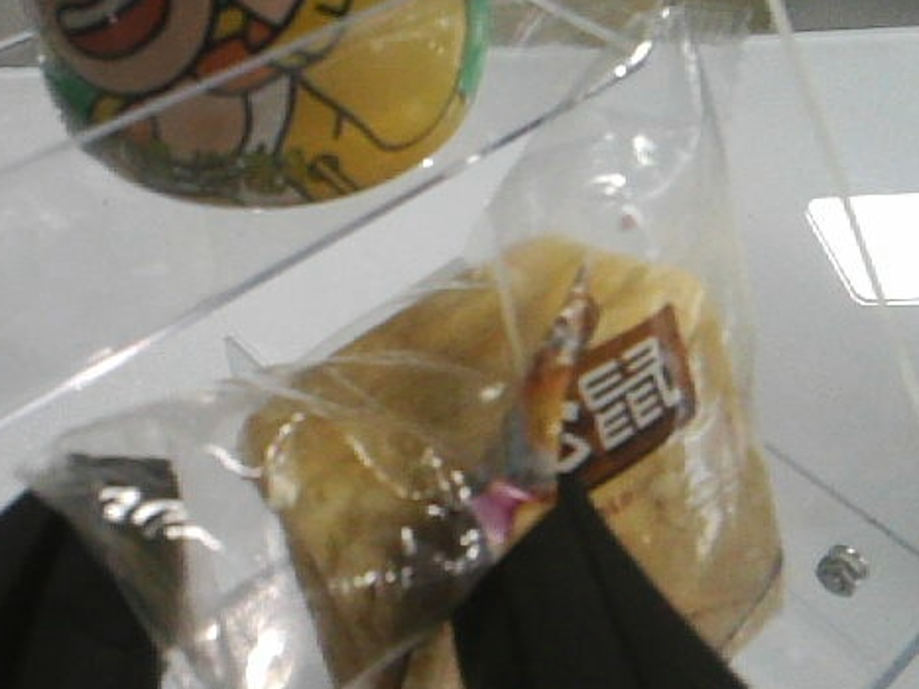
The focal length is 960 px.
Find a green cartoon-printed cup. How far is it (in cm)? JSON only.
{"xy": [264, 20], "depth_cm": 10.8}
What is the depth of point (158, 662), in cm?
9.3
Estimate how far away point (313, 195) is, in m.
0.129
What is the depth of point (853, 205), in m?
0.427
